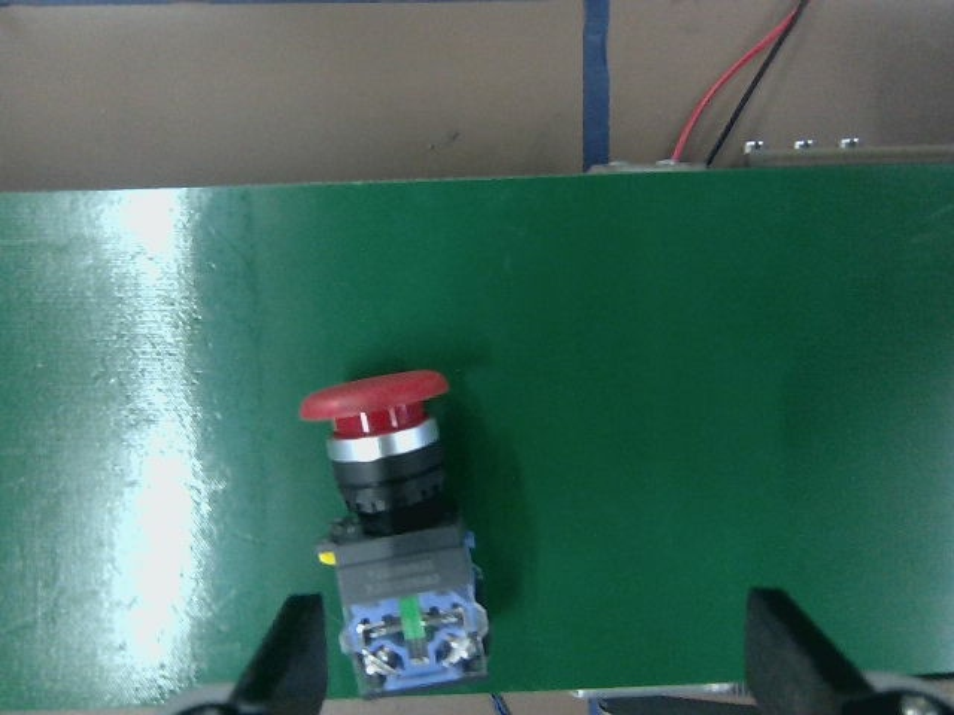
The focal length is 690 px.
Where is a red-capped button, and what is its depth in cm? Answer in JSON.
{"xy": [373, 405], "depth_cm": 17.6}
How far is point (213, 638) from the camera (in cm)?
20.4
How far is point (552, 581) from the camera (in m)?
0.204
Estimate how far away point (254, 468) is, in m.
0.203
